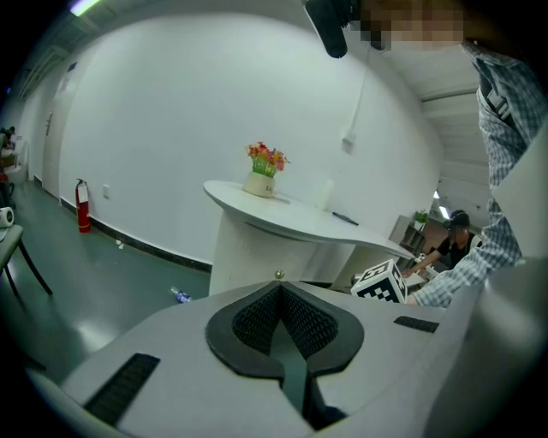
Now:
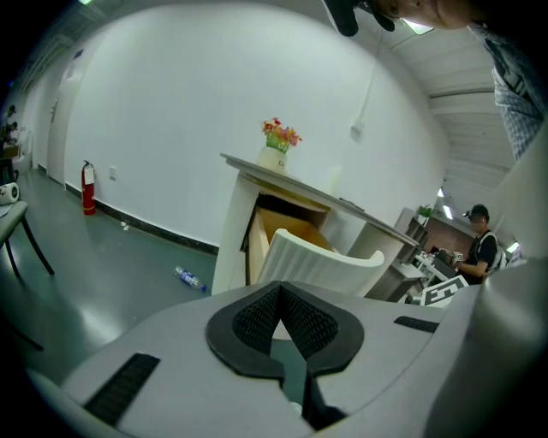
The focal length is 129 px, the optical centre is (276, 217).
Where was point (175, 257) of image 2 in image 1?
[170, 277]
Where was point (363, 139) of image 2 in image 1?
[355, 150]
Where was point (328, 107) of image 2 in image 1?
[318, 120]
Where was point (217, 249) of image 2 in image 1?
[210, 267]
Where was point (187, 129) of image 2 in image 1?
[176, 148]
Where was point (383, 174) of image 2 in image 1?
[376, 184]
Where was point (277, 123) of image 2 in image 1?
[263, 147]
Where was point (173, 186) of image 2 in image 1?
[165, 205]
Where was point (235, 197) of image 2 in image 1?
[222, 227]
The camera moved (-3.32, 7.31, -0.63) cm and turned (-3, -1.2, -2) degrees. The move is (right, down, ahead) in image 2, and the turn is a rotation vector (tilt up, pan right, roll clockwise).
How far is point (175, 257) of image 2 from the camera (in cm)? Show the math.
Same point in image 1: (170, 277)
Lens distortion: too large to triangulate
Estimated depth ≈ 77.2 cm
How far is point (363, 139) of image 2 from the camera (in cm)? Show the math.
Same point in image 1: (355, 150)
Lens distortion: too large to triangulate
Estimated depth ≈ 80.4 cm
